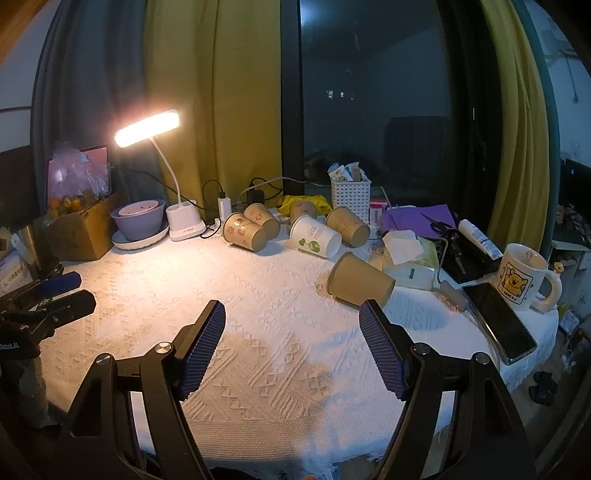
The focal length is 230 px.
I'd like the distance from the camera to the spot at 358,126. Answer in cm.
~66.6 centimeters
I'd like the distance from the camera to the spot at 421,181. Answer in cm.
~82.9 centimeters
I'd like the distance from the camera to the spot at 267,393. Answer in cm.
~19.5 centimeters
I'd like the distance from the camera to the spot at 187,71. Answer in cm.
~41.1 centimeters
I'd like the distance from the camera to the spot at 183,372. Answer in cm.
~6.4 centimeters
I'd like the distance from the camera to the spot at 146,314. Answer in cm.
~29.3 centimeters
